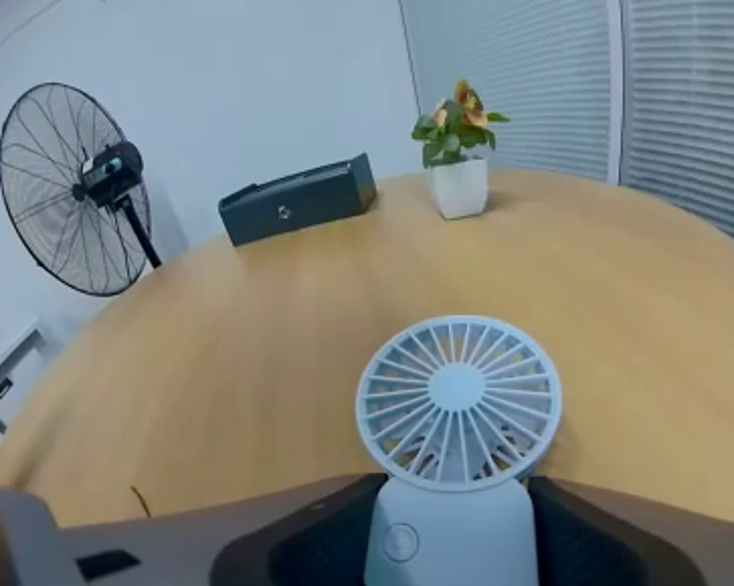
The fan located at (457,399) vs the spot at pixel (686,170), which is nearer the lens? fan located at (457,399)
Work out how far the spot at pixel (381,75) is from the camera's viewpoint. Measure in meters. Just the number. 1.399
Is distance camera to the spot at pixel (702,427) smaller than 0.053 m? no
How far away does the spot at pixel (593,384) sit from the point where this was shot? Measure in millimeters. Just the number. 118
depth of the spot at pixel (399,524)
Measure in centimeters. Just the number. 7.3
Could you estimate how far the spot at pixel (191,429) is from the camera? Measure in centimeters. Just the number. 18.8
